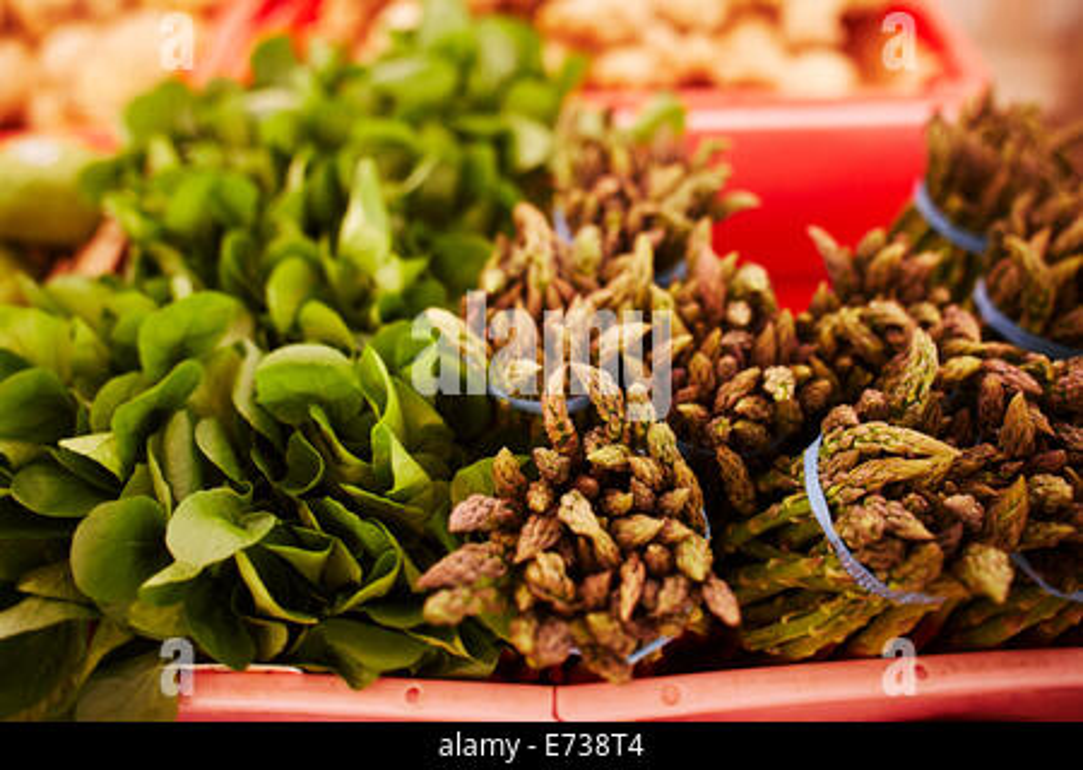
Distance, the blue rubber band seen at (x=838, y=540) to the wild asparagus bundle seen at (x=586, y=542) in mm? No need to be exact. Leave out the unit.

80

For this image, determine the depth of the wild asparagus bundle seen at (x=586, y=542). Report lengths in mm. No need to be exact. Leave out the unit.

322

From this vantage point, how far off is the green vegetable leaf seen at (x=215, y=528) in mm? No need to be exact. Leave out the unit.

335

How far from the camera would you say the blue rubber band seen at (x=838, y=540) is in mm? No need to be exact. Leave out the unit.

318

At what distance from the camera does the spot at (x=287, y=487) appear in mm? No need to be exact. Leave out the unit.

370

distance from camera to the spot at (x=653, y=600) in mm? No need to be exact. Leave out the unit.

314

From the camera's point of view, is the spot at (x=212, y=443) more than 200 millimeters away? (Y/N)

Y.

